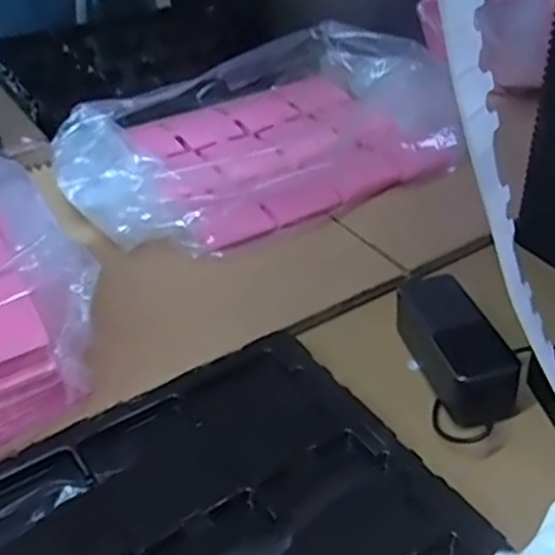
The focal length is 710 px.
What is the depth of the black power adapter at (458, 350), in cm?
58.2
